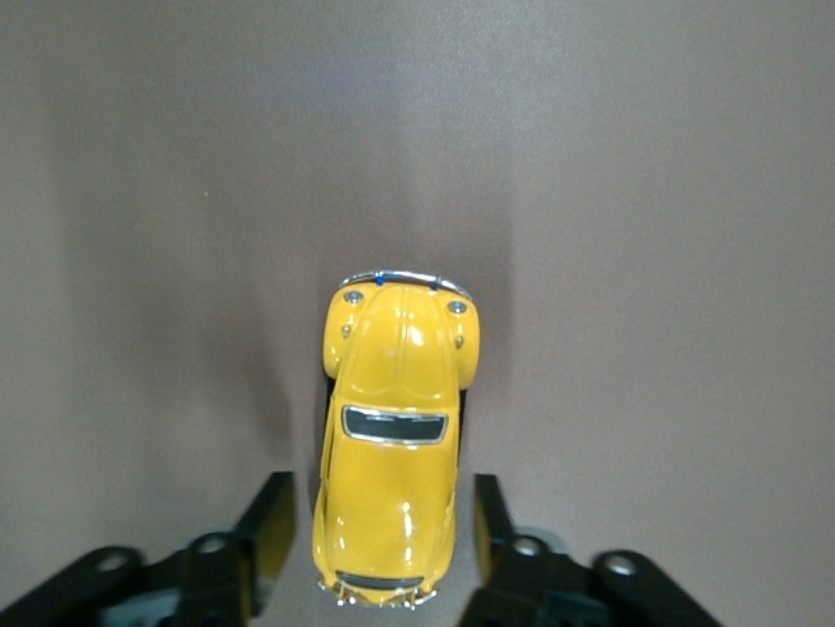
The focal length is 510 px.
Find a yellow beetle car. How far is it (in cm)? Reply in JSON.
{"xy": [401, 329], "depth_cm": 13.8}
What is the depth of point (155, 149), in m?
0.156
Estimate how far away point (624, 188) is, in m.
0.167
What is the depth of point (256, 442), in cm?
17.2
